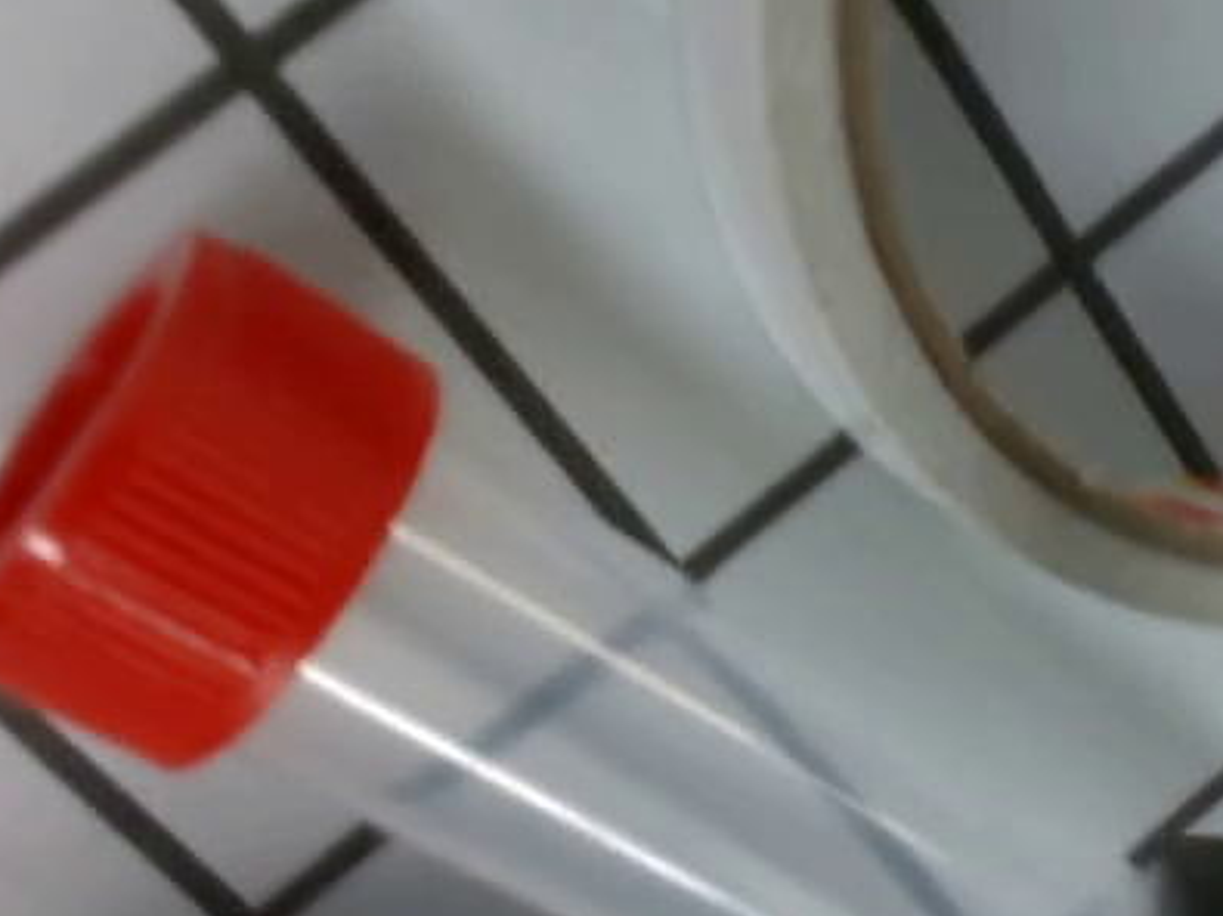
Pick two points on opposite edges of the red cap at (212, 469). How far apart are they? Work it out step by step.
Physical size ~ 2.6 cm
Edge pixels: (66, 714), (317, 295)
Apparent size = sqrt((317 - 66)**2 + (714 - 295)**2) = 488 px
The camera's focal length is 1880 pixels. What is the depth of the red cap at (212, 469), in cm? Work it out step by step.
Distance = focal length * physical size / apparent size = 1880 * 2.6 / 488 = 10.0 cm
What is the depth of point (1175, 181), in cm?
14.5
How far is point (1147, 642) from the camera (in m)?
0.155
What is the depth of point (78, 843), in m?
0.128
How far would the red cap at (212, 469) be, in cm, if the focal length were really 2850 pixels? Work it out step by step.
Distance = focal length * physical size / apparent size = 2850 * 2.6 / 488 = 15.2 cm
